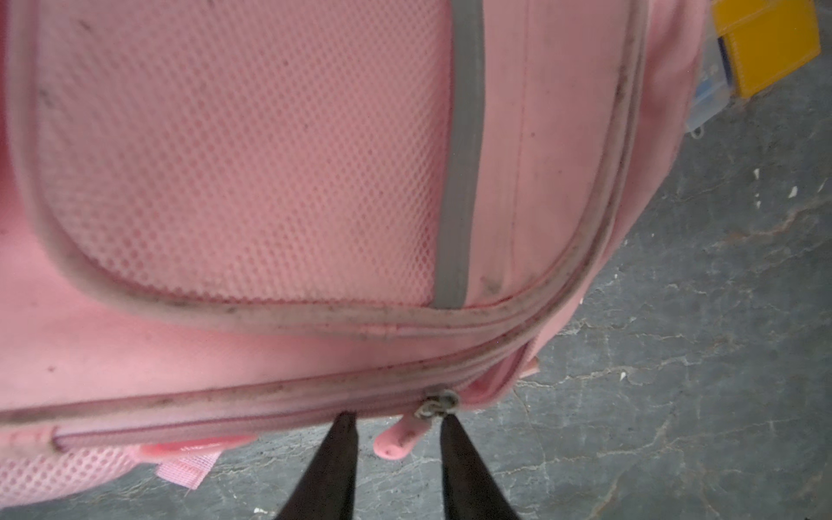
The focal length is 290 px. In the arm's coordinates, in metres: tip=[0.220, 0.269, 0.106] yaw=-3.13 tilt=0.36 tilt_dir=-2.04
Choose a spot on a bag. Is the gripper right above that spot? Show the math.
Bag: pixel (322, 201)
Where the gripper would land: (395, 426)
Gap right in the image ≈ -0.020 m
Gap up in the image ≈ 0.066 m
Image right, in the arm's axes = (cos(yaw), sin(yaw)) = (cos(-3.13), sin(-3.13)) = (-1.000, -0.012)
Image up, in the arm's axes = (-sin(yaw), cos(yaw)) = (0.012, -1.000)
Move = gap right · image right + gap up · image up = -0.020 · (-1.000, -0.012) + 0.066 · (0.012, -1.000) = (0.021, -0.066) m
Target = tip + move = (0.220, 0.269) + (0.021, -0.066) = (0.241, 0.203) m
Distance to move = √(0.021² + (-0.066)²) = 0.069 m
Lined up (within 0.02 m)? 0.069 ≥ 0.02, so no
